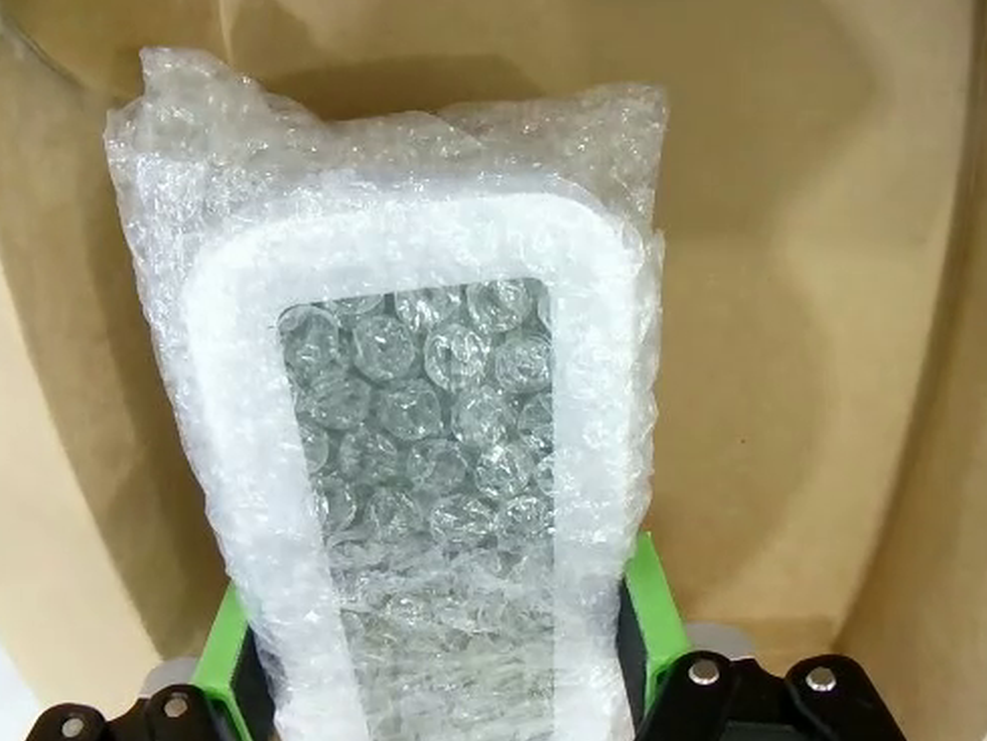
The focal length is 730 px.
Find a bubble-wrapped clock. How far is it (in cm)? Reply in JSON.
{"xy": [403, 311], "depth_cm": 10.2}
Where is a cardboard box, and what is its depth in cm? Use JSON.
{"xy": [857, 41], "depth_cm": 13.2}
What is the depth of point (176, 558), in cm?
14.9
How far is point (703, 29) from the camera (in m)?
0.138
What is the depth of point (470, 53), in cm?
15.0
